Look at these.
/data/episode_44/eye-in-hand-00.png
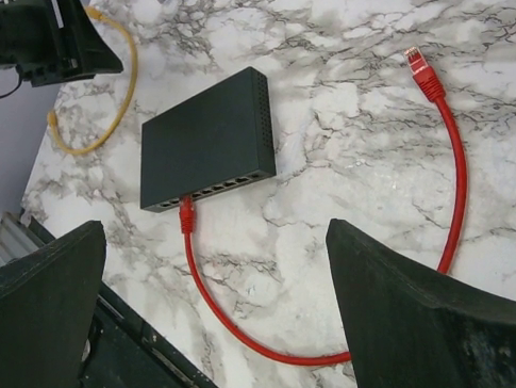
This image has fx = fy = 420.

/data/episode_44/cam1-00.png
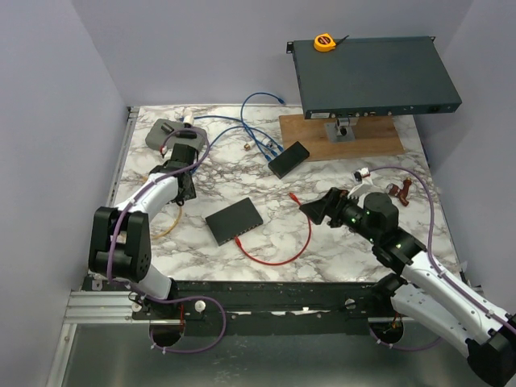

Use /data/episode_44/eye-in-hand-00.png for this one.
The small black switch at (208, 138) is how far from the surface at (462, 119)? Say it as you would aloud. twenty-one centimetres
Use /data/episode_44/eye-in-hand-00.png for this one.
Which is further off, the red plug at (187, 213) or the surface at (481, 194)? the red plug at (187, 213)
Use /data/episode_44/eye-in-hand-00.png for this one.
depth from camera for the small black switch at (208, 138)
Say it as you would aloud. thirty-nine centimetres
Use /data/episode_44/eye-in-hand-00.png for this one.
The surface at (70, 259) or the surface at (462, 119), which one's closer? the surface at (70, 259)
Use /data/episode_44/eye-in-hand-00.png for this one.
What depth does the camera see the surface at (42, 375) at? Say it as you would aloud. ten centimetres
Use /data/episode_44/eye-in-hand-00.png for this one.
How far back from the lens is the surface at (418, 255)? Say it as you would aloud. twenty-eight centimetres
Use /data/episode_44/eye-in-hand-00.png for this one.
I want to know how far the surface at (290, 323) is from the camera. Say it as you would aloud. thirty-three centimetres
